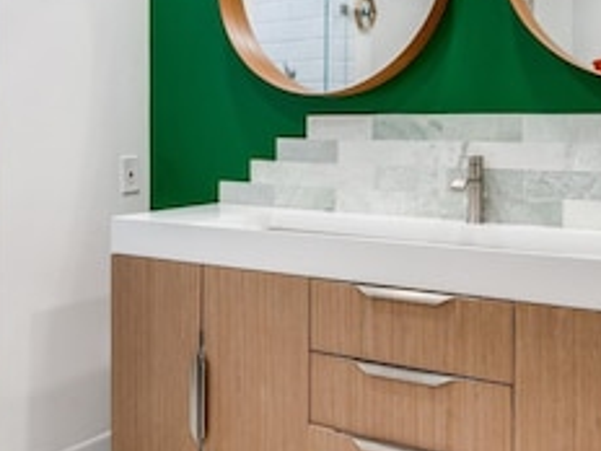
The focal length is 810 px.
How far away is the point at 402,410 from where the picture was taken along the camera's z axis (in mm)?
1837

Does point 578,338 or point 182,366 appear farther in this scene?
point 182,366

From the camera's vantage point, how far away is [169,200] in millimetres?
2917

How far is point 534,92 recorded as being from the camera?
213 centimetres

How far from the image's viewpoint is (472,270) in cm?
171

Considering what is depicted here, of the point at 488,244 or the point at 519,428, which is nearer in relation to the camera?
the point at 519,428

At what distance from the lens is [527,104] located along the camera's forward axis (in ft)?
7.06

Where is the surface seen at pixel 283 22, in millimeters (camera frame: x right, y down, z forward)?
(-51, -659, 2561)

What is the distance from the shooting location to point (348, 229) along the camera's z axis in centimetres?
231

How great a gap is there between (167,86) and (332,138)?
72cm

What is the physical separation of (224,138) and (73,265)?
0.64m

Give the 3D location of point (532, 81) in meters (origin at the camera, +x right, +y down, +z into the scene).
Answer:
(0.63, -0.39, 2.13)

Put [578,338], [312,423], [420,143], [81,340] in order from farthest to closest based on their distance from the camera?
[81,340], [420,143], [312,423], [578,338]

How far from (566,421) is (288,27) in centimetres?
149

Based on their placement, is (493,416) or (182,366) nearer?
(493,416)

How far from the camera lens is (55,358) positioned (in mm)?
2695

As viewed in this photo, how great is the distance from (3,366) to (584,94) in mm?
1855

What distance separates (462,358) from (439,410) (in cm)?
13

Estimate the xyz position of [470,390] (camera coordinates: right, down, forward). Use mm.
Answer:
(361, 341, 1733)

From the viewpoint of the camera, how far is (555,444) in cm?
164

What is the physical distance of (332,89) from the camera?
97.0 inches

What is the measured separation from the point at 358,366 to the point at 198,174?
1.17 m

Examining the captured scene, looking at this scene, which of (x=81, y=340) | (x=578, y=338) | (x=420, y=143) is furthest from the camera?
(x=81, y=340)
